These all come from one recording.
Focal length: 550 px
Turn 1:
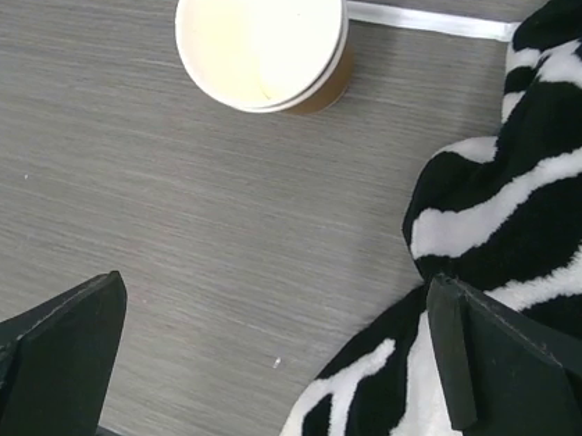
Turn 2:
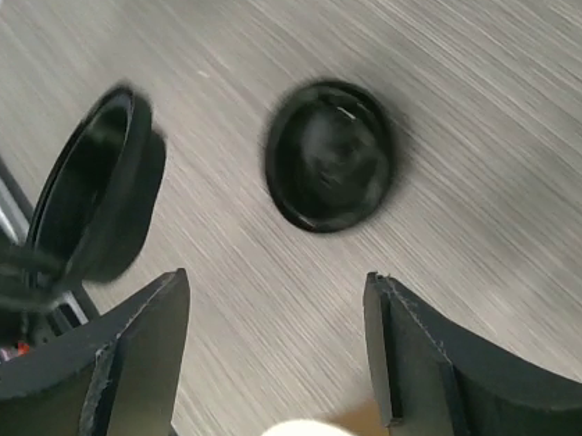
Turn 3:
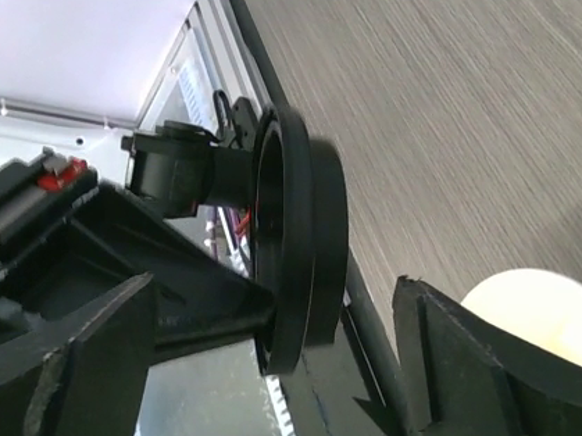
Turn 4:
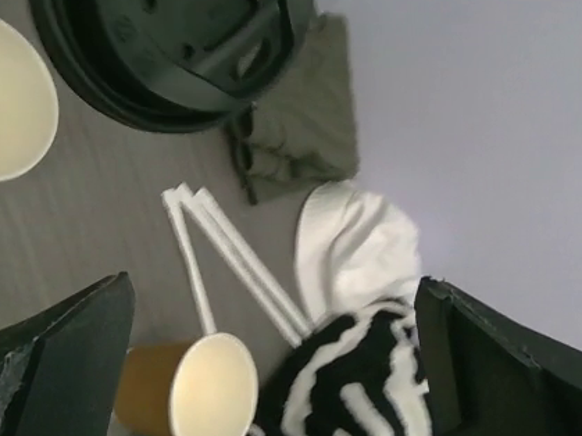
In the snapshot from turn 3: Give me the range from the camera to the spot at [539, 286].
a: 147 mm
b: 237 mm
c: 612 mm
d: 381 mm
b
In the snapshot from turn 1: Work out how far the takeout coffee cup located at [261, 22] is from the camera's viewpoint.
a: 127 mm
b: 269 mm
b
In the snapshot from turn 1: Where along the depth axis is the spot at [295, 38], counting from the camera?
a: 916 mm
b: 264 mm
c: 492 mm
b
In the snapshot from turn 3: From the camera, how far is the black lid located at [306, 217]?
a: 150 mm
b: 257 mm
a
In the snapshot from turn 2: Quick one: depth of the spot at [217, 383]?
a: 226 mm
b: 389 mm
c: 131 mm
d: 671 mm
b
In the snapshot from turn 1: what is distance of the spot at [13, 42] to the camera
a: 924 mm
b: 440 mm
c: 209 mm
b
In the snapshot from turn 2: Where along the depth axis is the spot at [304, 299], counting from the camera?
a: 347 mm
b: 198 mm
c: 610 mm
a
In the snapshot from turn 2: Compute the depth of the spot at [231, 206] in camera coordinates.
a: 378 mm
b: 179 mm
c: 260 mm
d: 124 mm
a
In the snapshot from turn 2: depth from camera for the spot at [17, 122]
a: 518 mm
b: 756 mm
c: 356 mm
a
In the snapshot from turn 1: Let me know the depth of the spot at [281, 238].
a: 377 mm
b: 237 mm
a
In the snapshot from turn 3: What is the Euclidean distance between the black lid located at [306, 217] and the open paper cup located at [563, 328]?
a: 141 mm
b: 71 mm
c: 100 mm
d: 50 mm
a
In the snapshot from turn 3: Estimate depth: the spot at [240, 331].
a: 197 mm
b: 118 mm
a
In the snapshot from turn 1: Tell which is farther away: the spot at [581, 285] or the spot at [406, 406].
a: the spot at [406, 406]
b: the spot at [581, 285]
a
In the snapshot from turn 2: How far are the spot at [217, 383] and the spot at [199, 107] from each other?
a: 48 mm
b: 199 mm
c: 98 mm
b
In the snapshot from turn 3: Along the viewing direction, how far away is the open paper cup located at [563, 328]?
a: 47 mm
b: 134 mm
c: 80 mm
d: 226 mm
d
